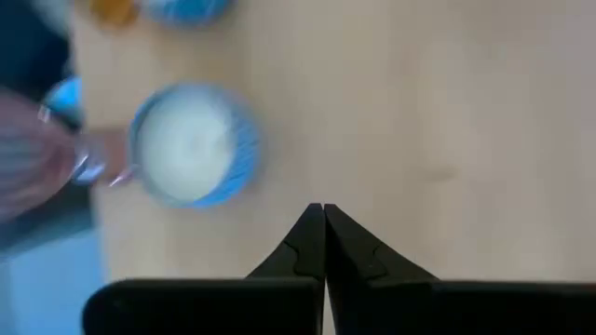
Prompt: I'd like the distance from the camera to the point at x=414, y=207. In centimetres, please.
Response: Around 28.6 cm

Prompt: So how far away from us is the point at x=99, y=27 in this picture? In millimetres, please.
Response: Around 245 mm

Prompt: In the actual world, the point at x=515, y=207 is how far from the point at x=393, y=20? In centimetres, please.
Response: Around 20.3 cm

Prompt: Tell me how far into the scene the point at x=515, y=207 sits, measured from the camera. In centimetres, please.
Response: Around 26.6 cm

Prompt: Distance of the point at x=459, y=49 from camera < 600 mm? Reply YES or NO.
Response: YES

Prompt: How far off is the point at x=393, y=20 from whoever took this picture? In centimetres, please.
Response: Around 28.0 cm

